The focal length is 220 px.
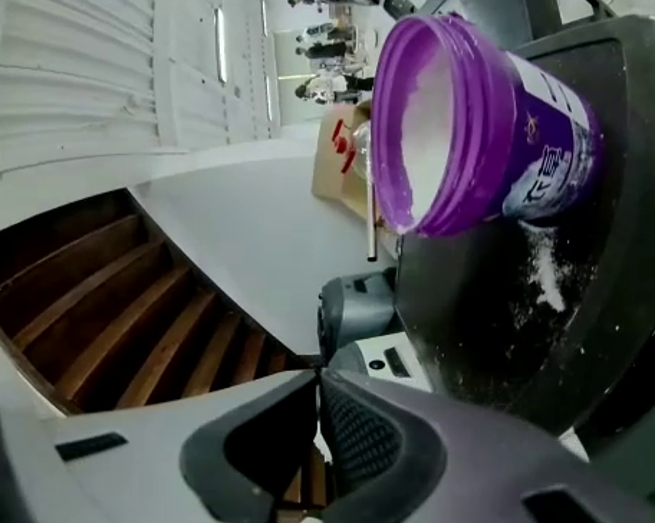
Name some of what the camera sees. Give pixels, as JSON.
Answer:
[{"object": "detergent tub", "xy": [529, 158]}, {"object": "purple tub", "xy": [476, 117]}]

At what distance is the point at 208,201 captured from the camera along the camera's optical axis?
1.393 m

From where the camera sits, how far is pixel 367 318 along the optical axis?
1126 millimetres

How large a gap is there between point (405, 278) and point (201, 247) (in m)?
1.471

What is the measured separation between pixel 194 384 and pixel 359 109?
1.797m

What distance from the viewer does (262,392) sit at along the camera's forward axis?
78 millimetres

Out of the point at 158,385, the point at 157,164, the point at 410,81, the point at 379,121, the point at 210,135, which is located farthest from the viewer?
the point at 210,135

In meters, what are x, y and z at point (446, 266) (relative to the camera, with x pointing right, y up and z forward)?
(0.222, -0.009, 0.381)

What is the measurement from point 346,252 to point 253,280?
2.436 ft

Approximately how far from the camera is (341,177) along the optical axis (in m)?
1.245

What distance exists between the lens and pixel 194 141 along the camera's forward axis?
2235 millimetres

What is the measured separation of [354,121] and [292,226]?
30.55 inches

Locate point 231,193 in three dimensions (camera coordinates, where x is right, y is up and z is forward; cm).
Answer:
(-65.6, 47.5, 139.0)

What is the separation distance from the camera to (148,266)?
1.178 meters

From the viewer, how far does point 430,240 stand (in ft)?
1.441

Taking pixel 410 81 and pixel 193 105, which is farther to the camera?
pixel 193 105

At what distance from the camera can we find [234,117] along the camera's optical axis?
3.292 metres

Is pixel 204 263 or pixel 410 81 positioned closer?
pixel 410 81
